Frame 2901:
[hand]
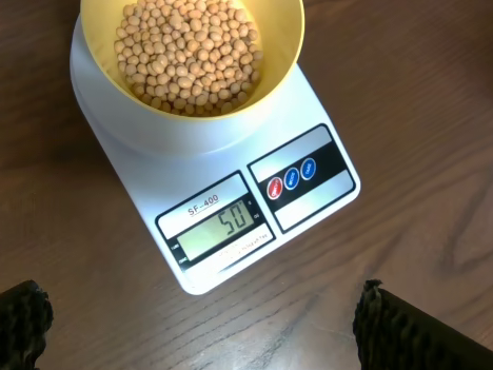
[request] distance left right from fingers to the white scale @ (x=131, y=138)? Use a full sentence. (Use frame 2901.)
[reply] Seen from the wrist camera, the white scale @ (x=131, y=138) is offset from the fingertips by 4.6 centimeters to the left.
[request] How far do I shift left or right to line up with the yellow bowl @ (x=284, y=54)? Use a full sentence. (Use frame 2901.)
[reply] The side offset from the fingertips to the yellow bowl @ (x=284, y=54) works out to 4.5 centimeters to the right.
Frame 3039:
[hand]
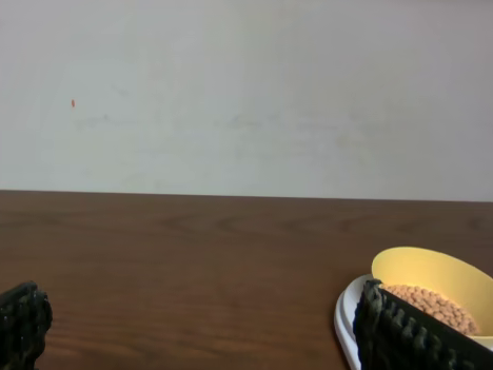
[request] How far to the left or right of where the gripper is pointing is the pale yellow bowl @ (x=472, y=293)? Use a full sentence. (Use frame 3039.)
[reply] The side-to-side move that centers the gripper on the pale yellow bowl @ (x=472, y=293) is 26.6 centimeters to the right.
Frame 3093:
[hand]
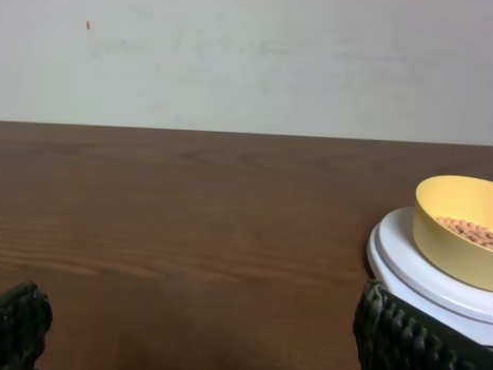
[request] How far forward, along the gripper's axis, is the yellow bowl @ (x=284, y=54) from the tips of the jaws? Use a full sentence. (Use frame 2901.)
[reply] The axial distance from the jaws to the yellow bowl @ (x=284, y=54) is 13.9 centimeters.
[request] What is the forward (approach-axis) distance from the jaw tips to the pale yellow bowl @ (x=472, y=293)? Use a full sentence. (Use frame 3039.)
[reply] Only counting the approach direction, the pale yellow bowl @ (x=472, y=293) is forward of the fingertip plane by 18.8 centimeters.
